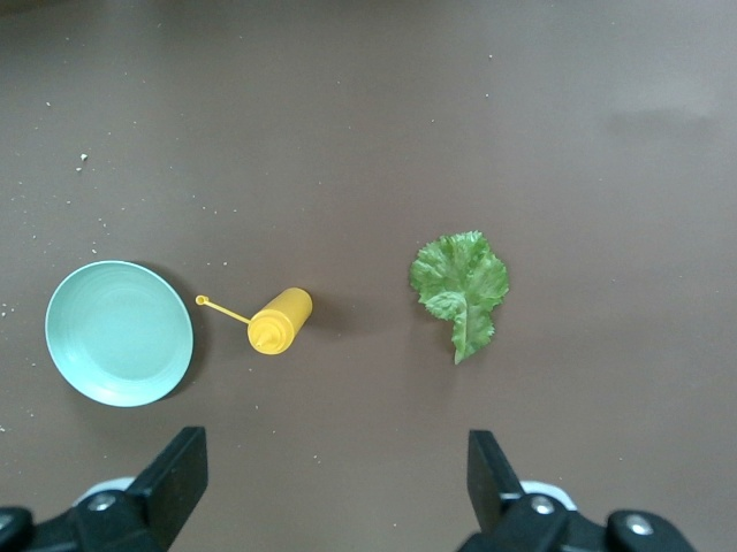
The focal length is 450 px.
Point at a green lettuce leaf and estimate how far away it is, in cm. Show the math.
Position in the image: (458, 278)
Edges: (436, 240), (492, 335)
Span in pixels = sqrt((492 - 436)^2 + (335 - 240)^2) = 110 px
Actual span ≈ 14.3 cm
Distance = focal length * actual span / span in pixels = 450 * 14.3 / 110 = 58.5 cm
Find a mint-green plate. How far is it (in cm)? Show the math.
Position in the image: (119, 324)
Edges: (46, 334), (192, 334)
Span in pixels = 192 - 46 = 146 px
Actual span ≈ 19.6 cm
Distance = focal length * actual span / span in pixels = 450 * 19.6 / 146 = 60.4 cm
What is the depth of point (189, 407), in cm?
61.8
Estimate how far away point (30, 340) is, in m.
0.613
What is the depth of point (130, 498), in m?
0.112
